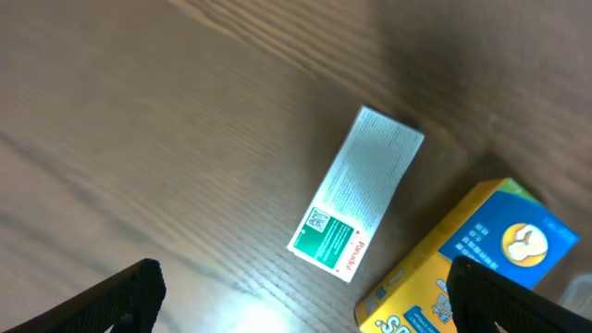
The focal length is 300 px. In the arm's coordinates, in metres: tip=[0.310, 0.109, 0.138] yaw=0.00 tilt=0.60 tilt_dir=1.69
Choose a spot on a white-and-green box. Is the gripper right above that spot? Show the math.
White-and-green box: pixel (342, 218)
Spot straight below the gripper: (310, 238)
Offset right in the image ~ 0.024 m
Offset up in the image ~ 0.014 m
Image right, in the arm's axes = (cos(yaw), sin(yaw)) = (cos(0.00), sin(0.00)) = (1.000, 0.000)
Image up, in the arm's axes = (-sin(yaw), cos(yaw)) = (0.000, 1.000)
Move = offset right * image right + offset up * image up = 0.024 * (1.000, 0.000) + 0.014 * (0.000, 1.000) = (0.024, 0.014) m
New position = tip + move = (0.310, 0.109) + (0.024, 0.014) = (0.334, 0.123) m
Length of the move = sqrt(0.024**2 + 0.014**2) = 0.028 m
Lined up (within 0.02 m)? 0.028 >= 0.02, so no
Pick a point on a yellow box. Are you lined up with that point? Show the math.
Yellow box: pixel (498, 221)
Spot straight below the gripper: (310, 238)
Offset right in the image ~ 0.122 m
Offset up in the image ~ 0.014 m
Image right, in the arm's axes = (cos(yaw), sin(yaw)) = (cos(0.00), sin(0.00)) = (1.000, 0.000)
Image up, in the arm's axes = (-sin(yaw), cos(yaw)) = (0.000, 1.000)
Move = offset right * image right + offset up * image up = 0.122 * (1.000, 0.000) + 0.014 * (0.000, 1.000) = (0.122, 0.014) m
New position = tip + move = (0.310, 0.109) + (0.122, 0.014) = (0.432, 0.123) m
Length of the move = sqrt(0.122**2 + 0.014**2) = 0.123 m
Lined up (within 0.02 m)? 0.123 >= 0.02, so no
